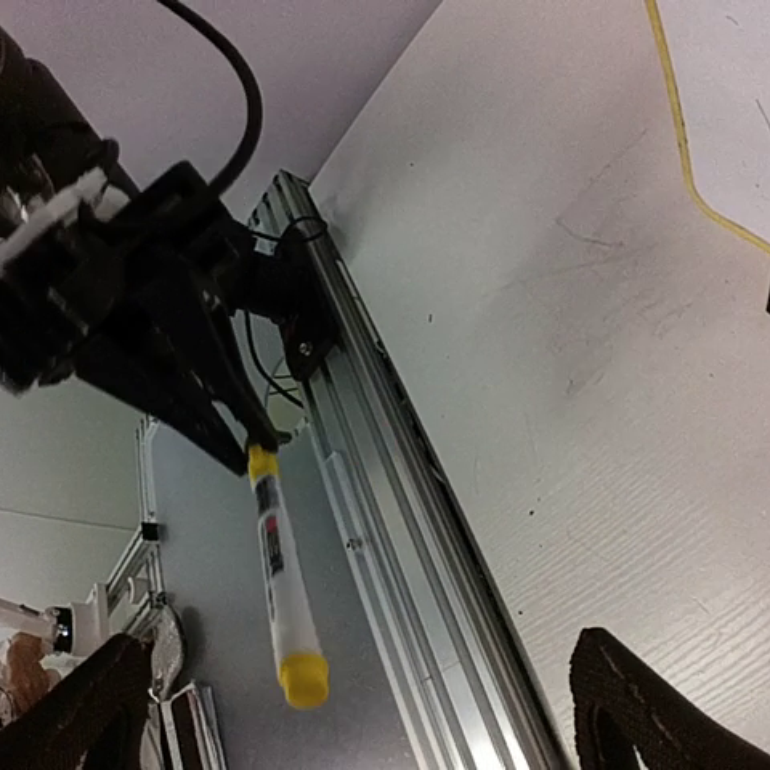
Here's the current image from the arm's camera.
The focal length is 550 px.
How long is a straight line from the fingertips to the white marker?
roughly 66 mm
Quick one: is the yellow cap at x=263, y=464 leftward of the tool tip?
yes
What's the depth to the yellow cap at x=263, y=464?
roughly 198 mm
